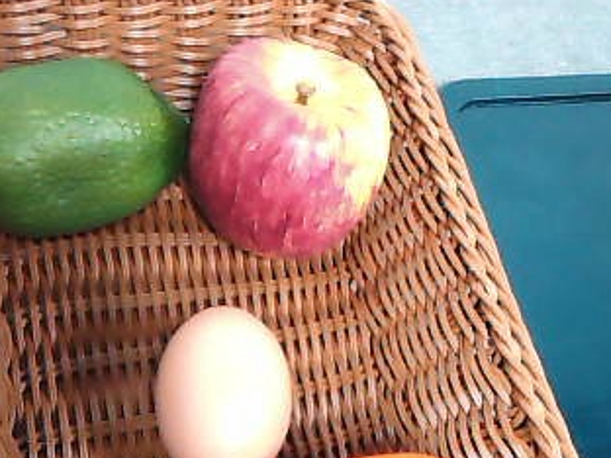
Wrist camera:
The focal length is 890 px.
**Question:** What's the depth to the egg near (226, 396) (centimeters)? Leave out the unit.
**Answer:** 27

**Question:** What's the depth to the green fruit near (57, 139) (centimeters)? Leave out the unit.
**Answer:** 30

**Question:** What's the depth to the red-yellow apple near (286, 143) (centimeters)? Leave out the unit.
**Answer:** 30

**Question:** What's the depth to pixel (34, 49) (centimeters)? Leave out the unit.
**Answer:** 34

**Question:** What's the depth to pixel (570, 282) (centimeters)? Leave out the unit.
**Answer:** 39

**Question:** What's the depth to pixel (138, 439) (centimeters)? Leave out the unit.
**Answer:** 31

